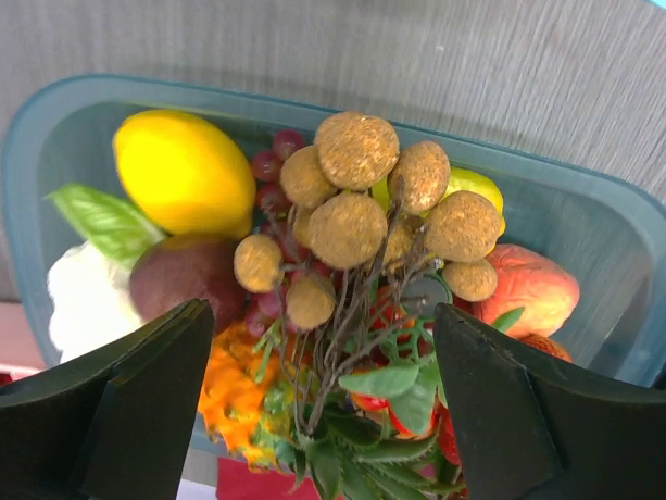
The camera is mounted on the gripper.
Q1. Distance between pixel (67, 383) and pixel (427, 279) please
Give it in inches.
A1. 5.0in.

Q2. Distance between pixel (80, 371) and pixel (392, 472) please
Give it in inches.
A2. 7.7in.

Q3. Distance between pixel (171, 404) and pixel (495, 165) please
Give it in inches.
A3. 6.2in.

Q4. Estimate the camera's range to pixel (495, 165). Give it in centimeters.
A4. 18.8cm.

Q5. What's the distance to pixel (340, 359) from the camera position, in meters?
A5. 0.195m.

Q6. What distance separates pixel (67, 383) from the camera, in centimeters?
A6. 7.5cm.

